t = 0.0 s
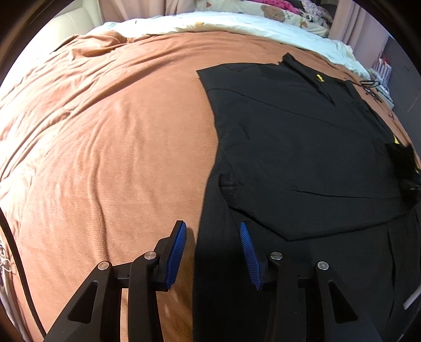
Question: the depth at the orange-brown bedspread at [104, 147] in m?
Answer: 0.160

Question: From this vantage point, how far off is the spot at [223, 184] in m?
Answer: 0.137

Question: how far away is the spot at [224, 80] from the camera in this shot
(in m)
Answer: 0.205

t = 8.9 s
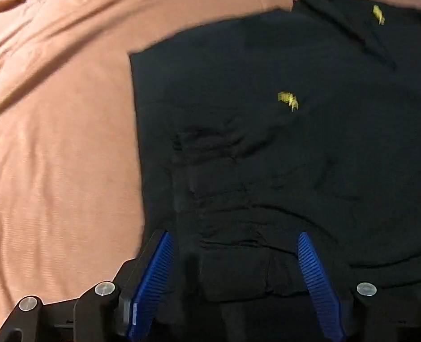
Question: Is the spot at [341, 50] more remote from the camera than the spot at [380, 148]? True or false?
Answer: true

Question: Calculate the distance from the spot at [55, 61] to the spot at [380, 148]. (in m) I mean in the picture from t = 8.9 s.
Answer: 0.352

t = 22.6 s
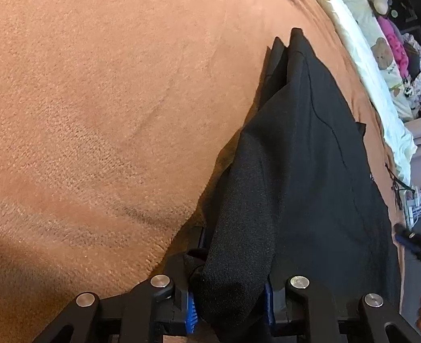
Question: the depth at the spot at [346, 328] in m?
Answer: 0.056

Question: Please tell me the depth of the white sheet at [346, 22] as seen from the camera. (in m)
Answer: 0.644

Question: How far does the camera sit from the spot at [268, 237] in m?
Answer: 0.095

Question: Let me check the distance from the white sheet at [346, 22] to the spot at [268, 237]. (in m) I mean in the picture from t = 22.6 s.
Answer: 0.887

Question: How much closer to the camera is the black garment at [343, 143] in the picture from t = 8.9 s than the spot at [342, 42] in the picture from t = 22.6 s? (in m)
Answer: 0.472

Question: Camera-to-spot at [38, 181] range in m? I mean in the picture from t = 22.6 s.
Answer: 0.080

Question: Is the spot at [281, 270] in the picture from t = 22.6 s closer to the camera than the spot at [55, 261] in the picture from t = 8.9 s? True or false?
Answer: true

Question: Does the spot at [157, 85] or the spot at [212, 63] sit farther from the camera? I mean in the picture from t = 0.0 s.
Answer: spot at [212, 63]

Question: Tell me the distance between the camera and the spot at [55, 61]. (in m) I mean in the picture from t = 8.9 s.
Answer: 0.276

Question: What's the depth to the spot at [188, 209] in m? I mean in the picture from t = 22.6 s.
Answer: 0.128

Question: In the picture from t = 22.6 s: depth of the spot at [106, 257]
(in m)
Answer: 0.093

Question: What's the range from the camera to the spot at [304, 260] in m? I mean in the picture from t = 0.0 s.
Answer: 0.107

